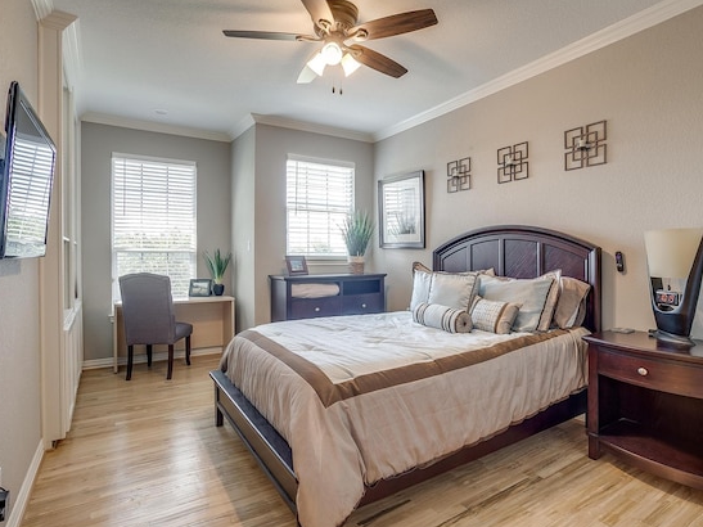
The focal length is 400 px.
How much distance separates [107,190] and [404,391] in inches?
166

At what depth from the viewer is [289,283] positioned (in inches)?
166

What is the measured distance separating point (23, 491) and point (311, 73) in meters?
2.86

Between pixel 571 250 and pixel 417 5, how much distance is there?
1975 millimetres

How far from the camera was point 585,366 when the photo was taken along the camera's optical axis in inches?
105

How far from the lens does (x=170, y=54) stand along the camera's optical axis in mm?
3106

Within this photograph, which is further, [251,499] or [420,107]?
[420,107]

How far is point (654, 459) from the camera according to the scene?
6.80ft

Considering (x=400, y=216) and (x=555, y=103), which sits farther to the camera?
(x=400, y=216)

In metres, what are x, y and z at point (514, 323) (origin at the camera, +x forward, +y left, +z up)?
(2.73, -1.13, -0.41)

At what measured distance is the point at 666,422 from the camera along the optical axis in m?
2.40

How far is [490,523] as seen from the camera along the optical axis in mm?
1821

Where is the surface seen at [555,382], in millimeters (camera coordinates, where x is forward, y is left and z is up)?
(2481, -1293, -751)

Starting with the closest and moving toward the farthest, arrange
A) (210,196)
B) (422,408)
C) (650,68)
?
(422,408) → (650,68) → (210,196)

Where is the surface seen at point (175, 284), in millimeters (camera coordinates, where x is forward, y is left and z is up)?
(4954, 2097, -252)

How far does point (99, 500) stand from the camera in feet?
6.94

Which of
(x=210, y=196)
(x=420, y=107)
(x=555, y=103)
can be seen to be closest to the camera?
(x=555, y=103)

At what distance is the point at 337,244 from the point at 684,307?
3619 mm

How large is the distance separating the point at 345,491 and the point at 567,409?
5.86 feet

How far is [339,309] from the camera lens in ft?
14.6

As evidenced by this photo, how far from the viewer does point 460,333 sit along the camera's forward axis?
2.69 meters

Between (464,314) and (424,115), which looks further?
(424,115)

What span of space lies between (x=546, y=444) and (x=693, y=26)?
8.87 feet
